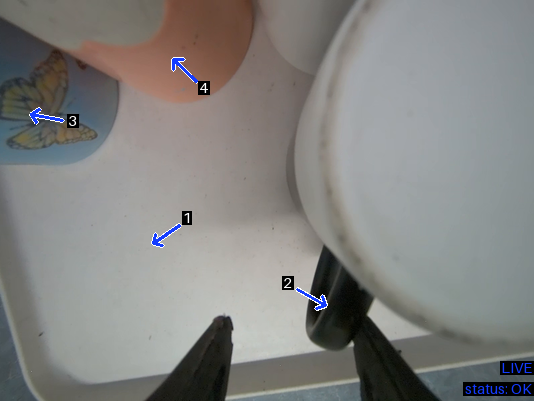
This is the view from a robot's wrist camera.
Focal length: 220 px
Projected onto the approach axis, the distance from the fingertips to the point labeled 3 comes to 42 millimetres.
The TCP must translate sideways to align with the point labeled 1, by 88 millimetres left.
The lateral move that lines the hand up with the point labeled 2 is 14 millimetres right.
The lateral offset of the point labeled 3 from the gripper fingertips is 112 millimetres left.
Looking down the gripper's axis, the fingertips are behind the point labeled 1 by 56 millimetres.
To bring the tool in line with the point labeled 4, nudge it left.
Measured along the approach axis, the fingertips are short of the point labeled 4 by 46 millimetres.
